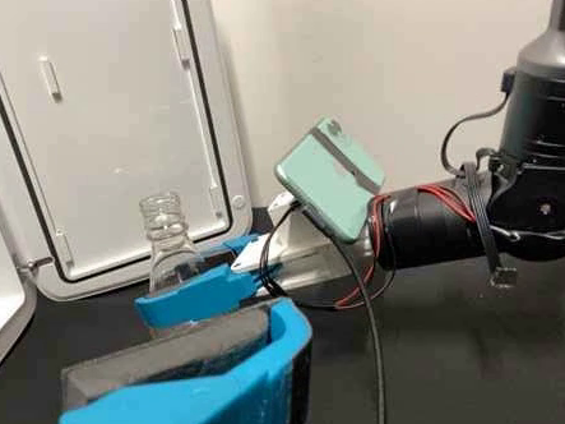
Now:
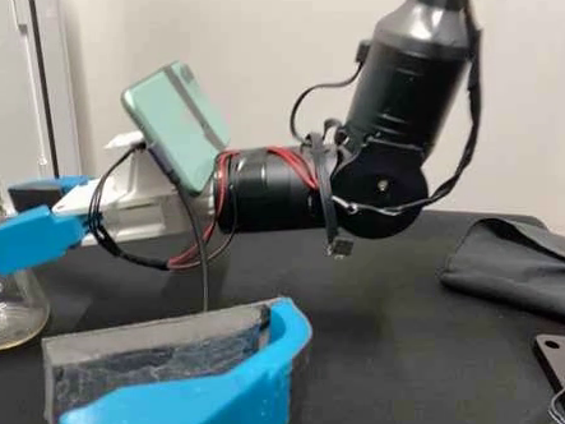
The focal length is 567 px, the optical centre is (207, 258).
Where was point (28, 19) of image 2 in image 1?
[190, 54]
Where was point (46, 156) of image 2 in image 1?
[215, 179]
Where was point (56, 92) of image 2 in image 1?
[220, 118]
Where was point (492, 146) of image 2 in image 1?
out of view
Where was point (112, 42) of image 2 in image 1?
[266, 58]
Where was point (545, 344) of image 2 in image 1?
out of view
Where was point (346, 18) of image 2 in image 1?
out of view
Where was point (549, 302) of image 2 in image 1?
out of view
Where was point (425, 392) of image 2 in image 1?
out of view
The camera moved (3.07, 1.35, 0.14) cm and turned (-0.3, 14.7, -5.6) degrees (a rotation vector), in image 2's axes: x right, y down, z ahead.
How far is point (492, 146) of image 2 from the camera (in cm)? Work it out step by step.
Match in image 1: out of view, so can't triangulate
Depth ≈ 67.9 cm
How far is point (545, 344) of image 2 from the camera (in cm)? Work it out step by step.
Match in image 1: out of view, so can't triangulate
Depth ≈ 44.1 cm
